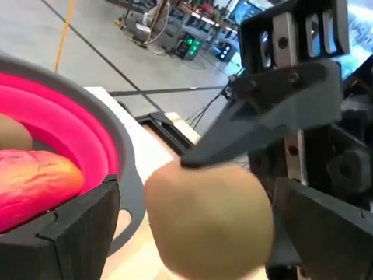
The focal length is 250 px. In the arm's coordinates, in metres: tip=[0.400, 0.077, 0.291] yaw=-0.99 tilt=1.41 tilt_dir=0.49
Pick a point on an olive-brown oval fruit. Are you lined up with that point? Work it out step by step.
Olive-brown oval fruit: at (206, 222)
Where the gripper would land if lowered straight down: (197, 186)
Offset right in the image ≈ -0.003 m
Offset up in the image ≈ -0.027 m
Image right, in the arm's axes = (cos(yaw), sin(yaw)) = (cos(-0.99), sin(-0.99)) = (0.549, -0.836)
Image up, in the arm's axes = (-sin(yaw), cos(yaw)) = (0.836, 0.549)
Move = offset right * image right + offset up * image up = -0.003 * (0.549, -0.836) + (-0.027) * (0.836, 0.549) = (-0.024, -0.012) m
New position = tip + move = (0.400, 0.077) + (-0.024, -0.012) = (0.376, 0.065) m
Length of the move = sqrt((-0.024)^2 + (-0.012)^2) = 0.027 m
Lined up (within 0.02 m)? 0.027 >= 0.02, so no
